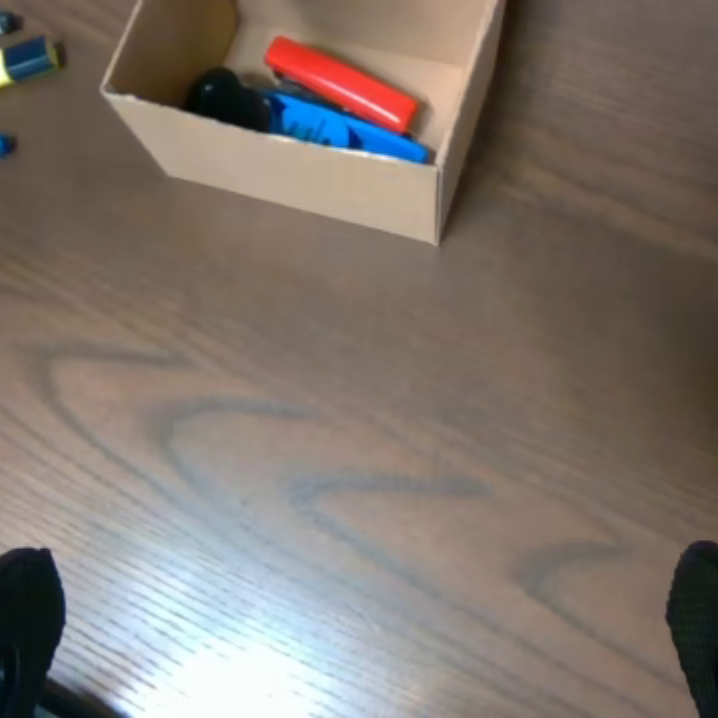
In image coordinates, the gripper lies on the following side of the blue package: right.
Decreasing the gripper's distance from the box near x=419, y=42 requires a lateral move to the right.
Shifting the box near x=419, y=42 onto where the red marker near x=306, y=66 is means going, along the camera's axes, 73mm to the left, 28mm down and 27mm back.
